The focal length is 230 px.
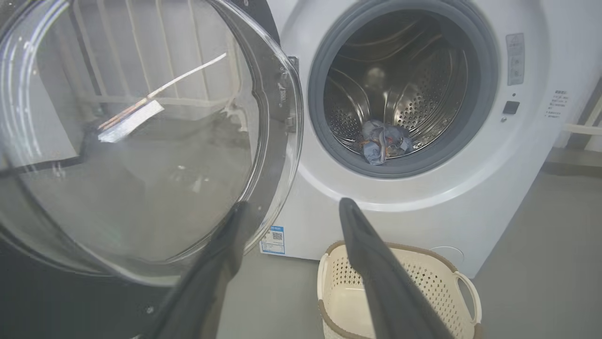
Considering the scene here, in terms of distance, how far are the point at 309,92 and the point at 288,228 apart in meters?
0.346

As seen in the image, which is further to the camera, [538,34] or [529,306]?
[529,306]

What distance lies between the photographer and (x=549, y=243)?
2.264 ft

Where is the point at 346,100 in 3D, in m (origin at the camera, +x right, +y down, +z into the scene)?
(0.149, -0.201, 0.720)

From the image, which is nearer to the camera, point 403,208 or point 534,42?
point 534,42

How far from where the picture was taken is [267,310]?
54.2 cm

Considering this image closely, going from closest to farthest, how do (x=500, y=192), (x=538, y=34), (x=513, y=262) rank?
(x=538, y=34)
(x=500, y=192)
(x=513, y=262)

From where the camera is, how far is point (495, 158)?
0.436 meters

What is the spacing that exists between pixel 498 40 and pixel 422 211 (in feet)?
1.126

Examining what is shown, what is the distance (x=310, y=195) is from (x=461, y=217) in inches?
13.25

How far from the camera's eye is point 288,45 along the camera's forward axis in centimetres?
40.5

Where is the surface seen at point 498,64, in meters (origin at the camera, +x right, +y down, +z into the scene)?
(0.333, -0.166, 0.366)

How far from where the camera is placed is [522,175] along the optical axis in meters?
0.429

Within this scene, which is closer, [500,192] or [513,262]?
[500,192]

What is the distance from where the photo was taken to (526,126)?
394 mm

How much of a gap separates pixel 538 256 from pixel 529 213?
236mm

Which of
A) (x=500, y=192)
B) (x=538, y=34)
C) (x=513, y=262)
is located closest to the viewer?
(x=538, y=34)

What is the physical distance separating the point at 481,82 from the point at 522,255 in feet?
2.003

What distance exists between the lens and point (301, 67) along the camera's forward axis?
41.8 centimetres

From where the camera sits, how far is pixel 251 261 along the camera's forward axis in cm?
66.3

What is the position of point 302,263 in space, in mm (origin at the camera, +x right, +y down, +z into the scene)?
(11, 282, 654)

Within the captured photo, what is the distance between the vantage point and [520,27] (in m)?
0.334

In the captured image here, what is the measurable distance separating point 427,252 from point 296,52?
511 mm
